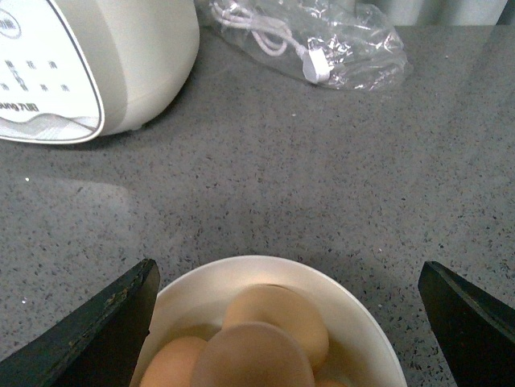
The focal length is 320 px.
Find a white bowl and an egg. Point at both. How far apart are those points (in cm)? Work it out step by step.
White bowl: pixel (191, 304), depth ≈ 15.3 cm
Egg: pixel (276, 305), depth ≈ 14.2 cm
Gap in the image plane ≈ 4.0 cm
Depth gap = 15.3 − 14.2 = 1.1 cm
Total distance = √(gap in the image plane² + depth gap²) = √(4.0² + 1.1²) = 4.1 cm
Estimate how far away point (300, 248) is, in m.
0.21
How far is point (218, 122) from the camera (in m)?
0.31
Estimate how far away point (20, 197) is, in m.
0.25
